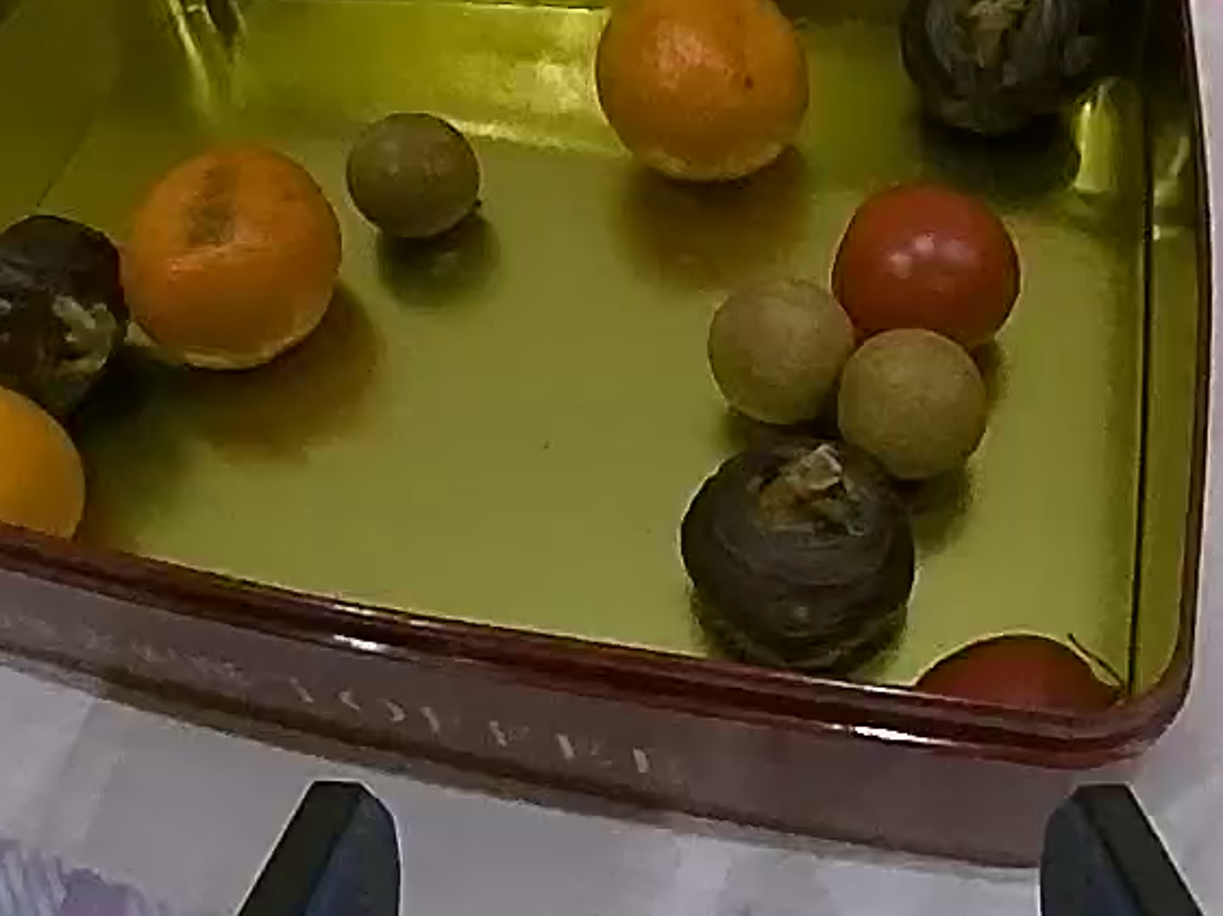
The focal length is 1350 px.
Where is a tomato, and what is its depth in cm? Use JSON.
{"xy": [923, 260], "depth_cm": 21.4}
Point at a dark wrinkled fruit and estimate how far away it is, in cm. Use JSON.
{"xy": [804, 553], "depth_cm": 19.1}
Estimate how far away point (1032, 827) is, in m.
0.175
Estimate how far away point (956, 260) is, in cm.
21.4
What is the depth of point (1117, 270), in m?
0.243
